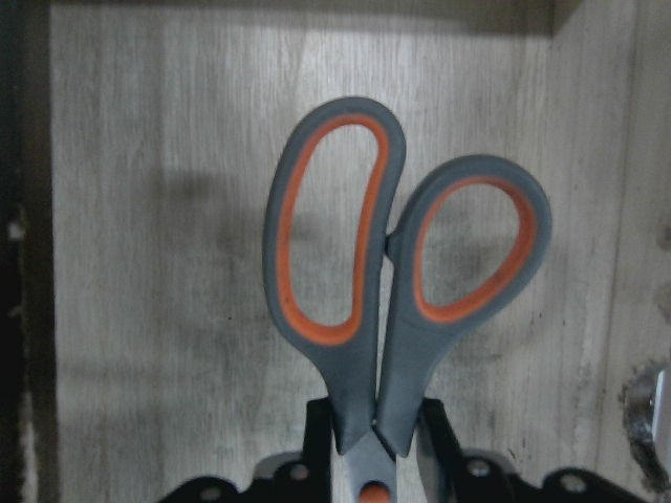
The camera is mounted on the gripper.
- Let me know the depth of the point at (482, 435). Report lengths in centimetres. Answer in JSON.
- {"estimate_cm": 22}
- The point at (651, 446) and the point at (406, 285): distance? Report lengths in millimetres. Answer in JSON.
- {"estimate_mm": 102}
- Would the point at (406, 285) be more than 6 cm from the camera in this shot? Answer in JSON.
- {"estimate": true}
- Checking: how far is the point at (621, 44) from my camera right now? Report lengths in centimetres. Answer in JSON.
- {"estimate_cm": 16}
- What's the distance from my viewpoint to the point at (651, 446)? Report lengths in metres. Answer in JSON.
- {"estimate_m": 0.16}
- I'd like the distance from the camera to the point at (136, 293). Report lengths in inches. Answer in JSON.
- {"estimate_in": 8}
